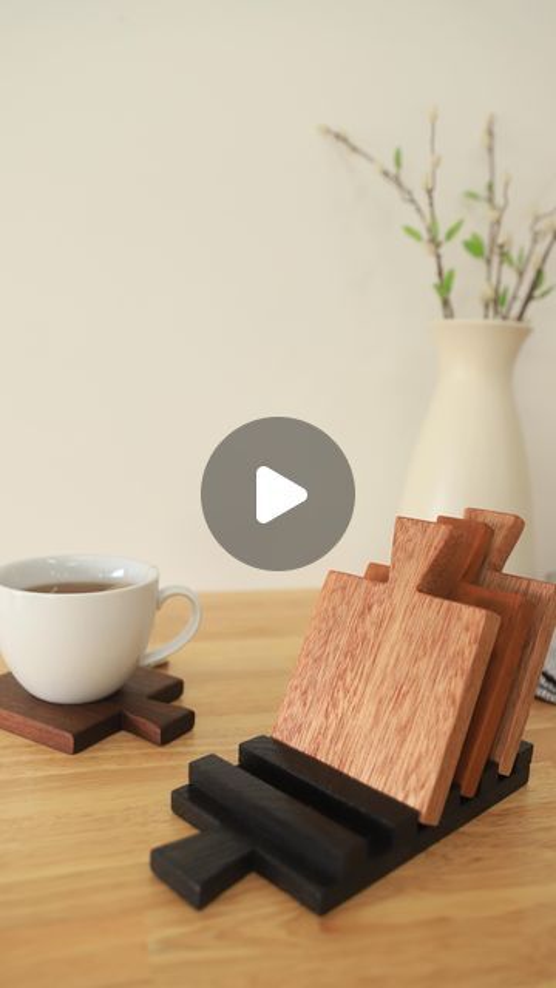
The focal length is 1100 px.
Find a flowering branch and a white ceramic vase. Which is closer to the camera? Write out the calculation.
Flowering branch: at (416, 206), depth ≈ 77.3 cm
White ceramic vase: at (474, 431), depth ≈ 69.2 cm
Depths: 69.2 < 77.3
Answer: white ceramic vase
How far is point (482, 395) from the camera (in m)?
0.695
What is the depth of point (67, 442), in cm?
77.3
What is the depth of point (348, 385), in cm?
81.3
